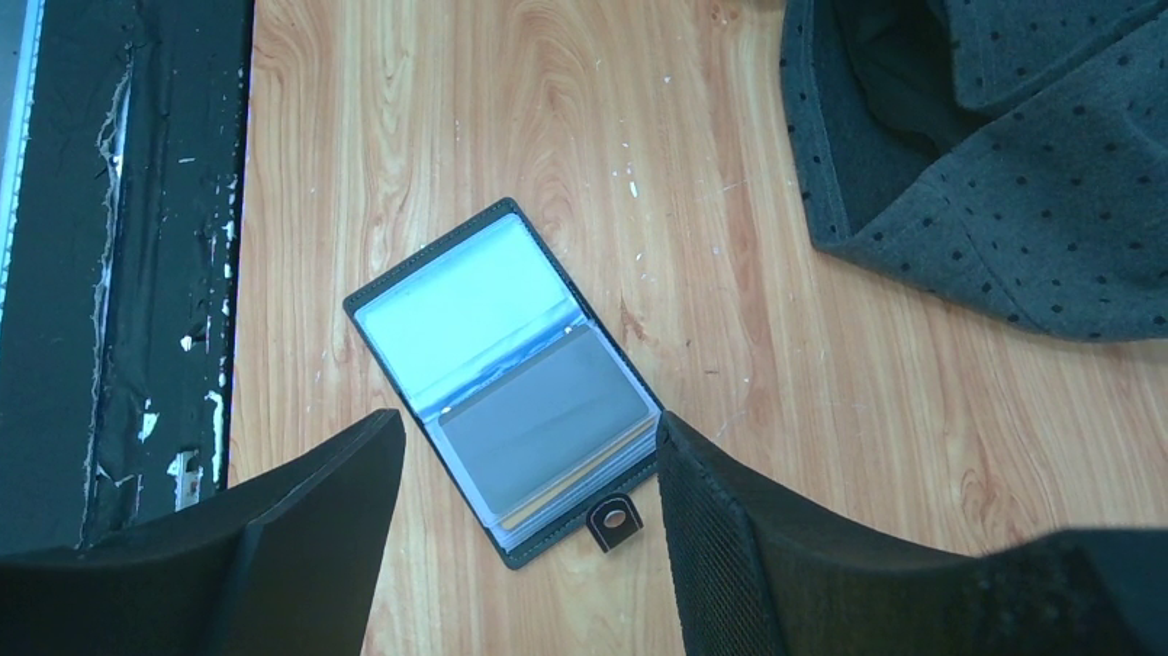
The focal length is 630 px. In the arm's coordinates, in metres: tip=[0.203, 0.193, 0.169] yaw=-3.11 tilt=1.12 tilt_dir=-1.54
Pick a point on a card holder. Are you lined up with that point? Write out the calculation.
Card holder: at (533, 405)
Where the gripper would land if lowered vertically: (530, 463)
Gap right in the picture ≈ 0.002 m
Gap up in the picture ≈ 0.026 m
Picture right, in the arm's axes = (cos(yaw), sin(yaw)) = (cos(-3.11), sin(-3.11)) = (-1.000, -0.032)
Picture up, in the arm's axes = (-sin(yaw), cos(yaw)) = (0.032, -1.000)
Move = gap right × picture right + gap up × picture up = 0.002 × (-1.000, -0.032) + 0.026 × (0.032, -1.000) = (-0.001, -0.026) m
New position = tip + move = (0.203, 0.193) + (-0.001, -0.026) = (0.202, 0.167) m
Length of the move = √((-0.001)² + (-0.026)²) = 0.026 m
Lined up (within 0.02 m)? 0.026 ≥ 0.02, so no
